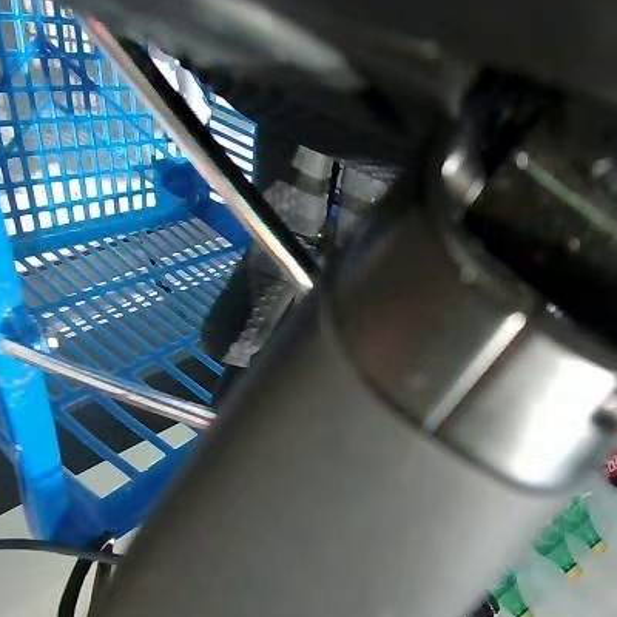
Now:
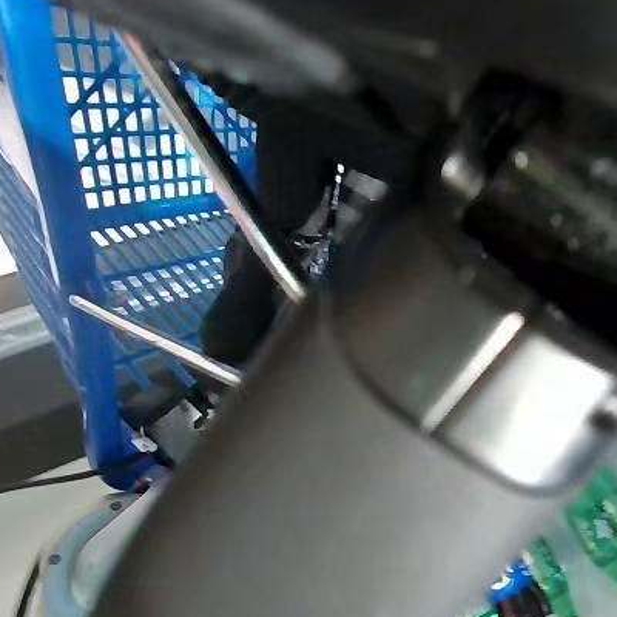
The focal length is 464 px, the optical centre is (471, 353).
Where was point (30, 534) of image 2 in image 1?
out of view
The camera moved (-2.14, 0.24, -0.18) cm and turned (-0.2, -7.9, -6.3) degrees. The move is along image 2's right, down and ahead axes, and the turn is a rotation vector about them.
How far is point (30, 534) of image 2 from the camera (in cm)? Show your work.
In image 1: out of view, so can't triangulate
Estimated depth ≈ 72.8 cm
